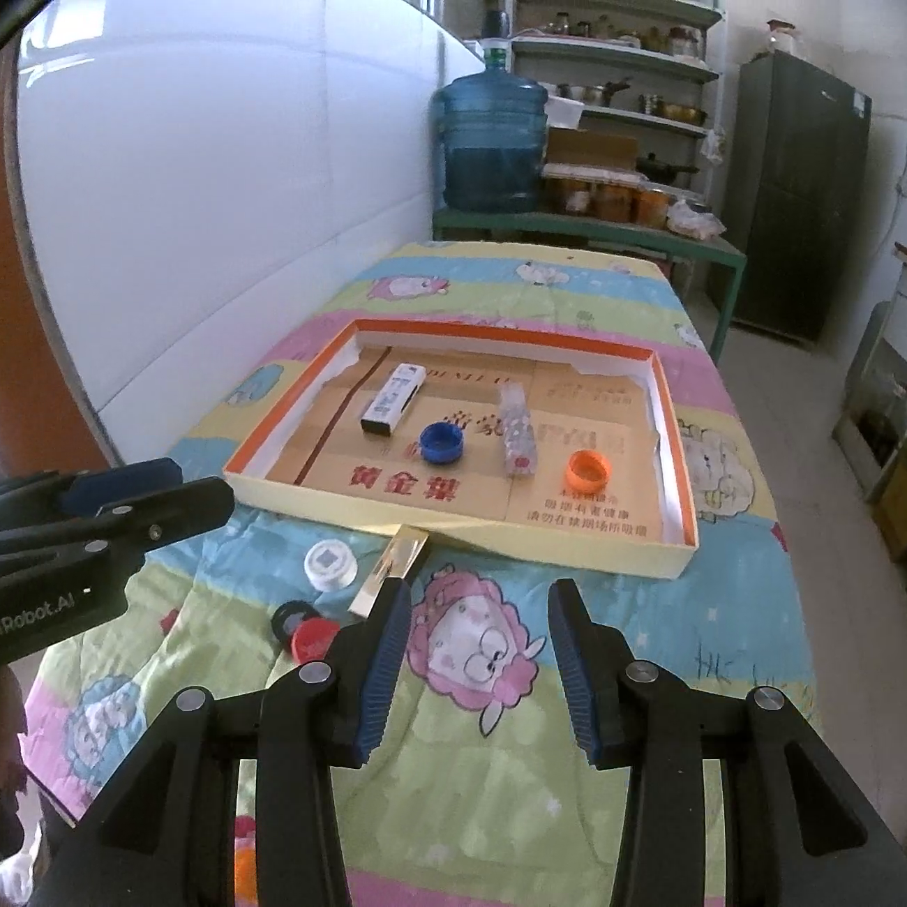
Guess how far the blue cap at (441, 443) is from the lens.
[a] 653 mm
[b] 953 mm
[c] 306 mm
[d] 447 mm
c

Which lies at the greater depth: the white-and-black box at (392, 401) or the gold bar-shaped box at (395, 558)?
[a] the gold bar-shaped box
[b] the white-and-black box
b

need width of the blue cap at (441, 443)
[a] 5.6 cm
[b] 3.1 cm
b

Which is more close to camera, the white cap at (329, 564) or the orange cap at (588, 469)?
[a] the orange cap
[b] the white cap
b

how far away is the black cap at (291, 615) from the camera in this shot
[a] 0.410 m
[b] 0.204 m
b

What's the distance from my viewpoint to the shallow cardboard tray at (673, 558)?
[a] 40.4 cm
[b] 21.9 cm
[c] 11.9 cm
b

